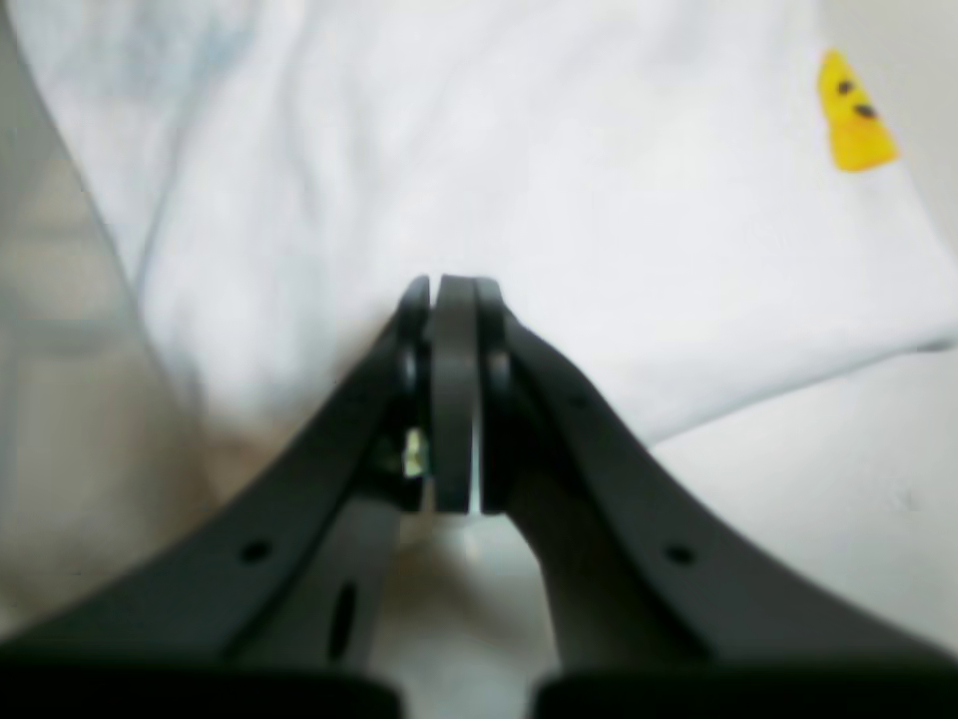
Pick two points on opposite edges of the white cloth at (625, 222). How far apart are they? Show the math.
True span: about 24.7 cm
Opposite edges: (106, 222), (929, 222)
Apparent span = 929 - 106 = 823 px
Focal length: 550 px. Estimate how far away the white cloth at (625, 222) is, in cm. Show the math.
Distance from the camera = focal length * true span / apparent span = 550 * 24.7 / 823 = 16.5 cm
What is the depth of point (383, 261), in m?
0.165
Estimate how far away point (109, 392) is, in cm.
17.8
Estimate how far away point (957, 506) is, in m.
0.155
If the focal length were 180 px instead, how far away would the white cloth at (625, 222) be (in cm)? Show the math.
Distance from the camera = focal length * true span / apparent span = 180 * 24.7 / 823 = 5.4 cm
